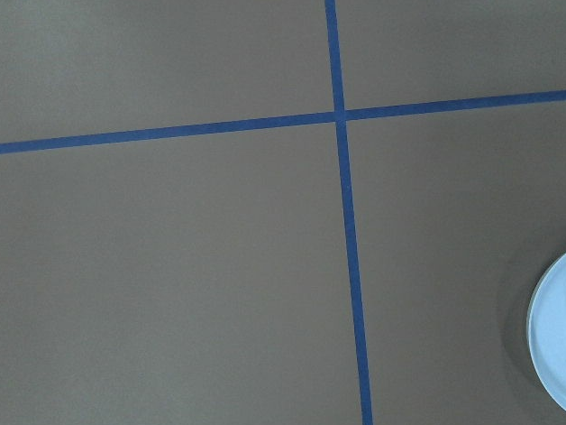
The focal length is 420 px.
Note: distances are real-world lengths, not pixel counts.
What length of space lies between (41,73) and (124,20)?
0.10 m

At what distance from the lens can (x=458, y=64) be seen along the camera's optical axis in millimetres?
399

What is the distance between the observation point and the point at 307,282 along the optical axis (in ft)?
1.33

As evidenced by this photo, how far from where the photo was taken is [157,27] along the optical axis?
1.339 feet

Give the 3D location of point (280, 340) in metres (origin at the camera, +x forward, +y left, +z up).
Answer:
(0.405, 0.002, -0.124)

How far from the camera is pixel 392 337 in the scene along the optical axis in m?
0.40

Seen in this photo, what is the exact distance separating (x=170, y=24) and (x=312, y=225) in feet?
0.78

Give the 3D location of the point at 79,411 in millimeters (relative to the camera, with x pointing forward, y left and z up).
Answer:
(412, 202, -197)

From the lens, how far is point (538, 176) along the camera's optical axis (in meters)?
0.40

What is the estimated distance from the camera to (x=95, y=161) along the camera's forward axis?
16.16 inches

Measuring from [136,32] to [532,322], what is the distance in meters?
0.47

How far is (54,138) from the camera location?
1.350ft

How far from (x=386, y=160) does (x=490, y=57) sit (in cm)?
13.8

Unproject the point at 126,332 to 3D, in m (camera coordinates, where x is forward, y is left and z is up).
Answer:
(0.410, 0.154, -0.118)

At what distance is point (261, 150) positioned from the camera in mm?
405

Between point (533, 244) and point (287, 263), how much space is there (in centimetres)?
23.4

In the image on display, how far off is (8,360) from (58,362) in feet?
0.17

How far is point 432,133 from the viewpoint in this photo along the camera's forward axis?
0.40m
